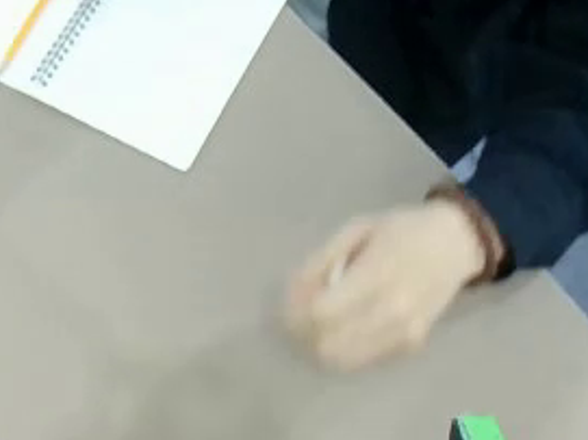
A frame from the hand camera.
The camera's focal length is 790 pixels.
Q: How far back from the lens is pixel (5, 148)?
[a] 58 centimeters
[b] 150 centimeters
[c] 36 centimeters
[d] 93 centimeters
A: [a]
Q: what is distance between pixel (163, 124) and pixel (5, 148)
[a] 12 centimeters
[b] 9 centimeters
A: [a]
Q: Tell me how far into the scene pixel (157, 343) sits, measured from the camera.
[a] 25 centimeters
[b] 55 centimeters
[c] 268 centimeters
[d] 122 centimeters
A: [b]
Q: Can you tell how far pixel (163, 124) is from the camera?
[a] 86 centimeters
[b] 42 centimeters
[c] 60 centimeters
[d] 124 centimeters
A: [c]
